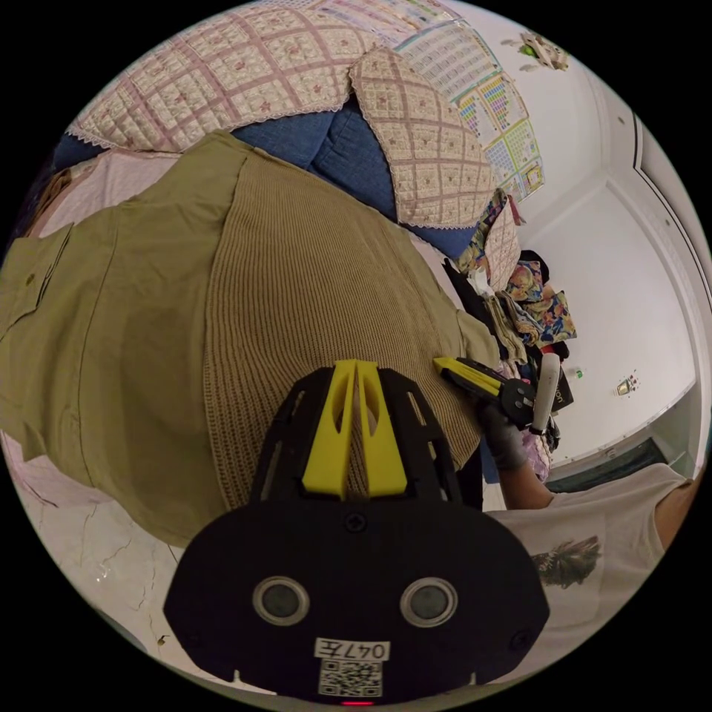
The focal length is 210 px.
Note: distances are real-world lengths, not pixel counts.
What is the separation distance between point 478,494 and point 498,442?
19.4 cm

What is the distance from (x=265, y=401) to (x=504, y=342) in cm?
169.7

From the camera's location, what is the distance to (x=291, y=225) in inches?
16.64

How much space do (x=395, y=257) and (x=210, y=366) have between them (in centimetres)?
71.3

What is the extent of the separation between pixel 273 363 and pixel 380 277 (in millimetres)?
424

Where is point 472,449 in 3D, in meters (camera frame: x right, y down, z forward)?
(0.294, 0.222, 0.461)

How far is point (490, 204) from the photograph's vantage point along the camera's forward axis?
1.30 m

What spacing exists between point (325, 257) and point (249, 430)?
40.9 centimetres

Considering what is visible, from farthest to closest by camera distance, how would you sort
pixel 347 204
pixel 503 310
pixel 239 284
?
pixel 503 310
pixel 347 204
pixel 239 284

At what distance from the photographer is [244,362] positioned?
219mm

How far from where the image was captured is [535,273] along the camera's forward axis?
2.16 metres

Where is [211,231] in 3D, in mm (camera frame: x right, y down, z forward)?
(-259, -231, 272)

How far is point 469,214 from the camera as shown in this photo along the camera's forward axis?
3.731 ft

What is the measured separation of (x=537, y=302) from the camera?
7.346 feet

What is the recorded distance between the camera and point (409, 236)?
1.00 meters

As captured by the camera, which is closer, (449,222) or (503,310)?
(449,222)

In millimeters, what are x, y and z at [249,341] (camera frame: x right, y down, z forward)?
(-138, -27, 247)

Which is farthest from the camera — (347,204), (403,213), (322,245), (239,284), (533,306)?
(533,306)

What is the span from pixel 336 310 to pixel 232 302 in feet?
0.63

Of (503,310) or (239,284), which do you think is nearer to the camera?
(239,284)

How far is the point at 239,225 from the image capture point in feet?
1.04

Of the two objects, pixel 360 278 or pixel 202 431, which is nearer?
pixel 202 431

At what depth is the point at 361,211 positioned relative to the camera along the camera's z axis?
740 millimetres
